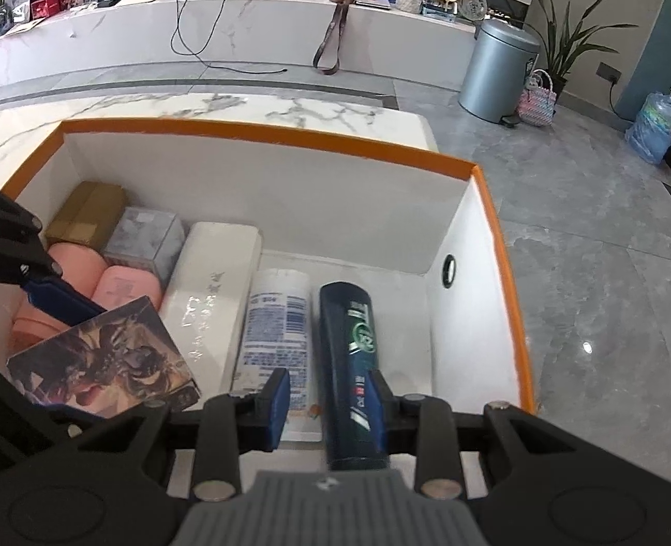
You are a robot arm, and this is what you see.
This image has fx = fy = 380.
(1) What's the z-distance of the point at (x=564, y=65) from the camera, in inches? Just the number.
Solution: 54.7
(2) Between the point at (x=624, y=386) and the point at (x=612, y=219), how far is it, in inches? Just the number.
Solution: 27.5
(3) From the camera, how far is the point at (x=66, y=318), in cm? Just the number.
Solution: 15.1
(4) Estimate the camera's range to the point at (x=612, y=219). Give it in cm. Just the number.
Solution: 114.7
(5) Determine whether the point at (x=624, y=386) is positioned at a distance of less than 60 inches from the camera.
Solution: Yes
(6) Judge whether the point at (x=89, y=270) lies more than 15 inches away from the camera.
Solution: No
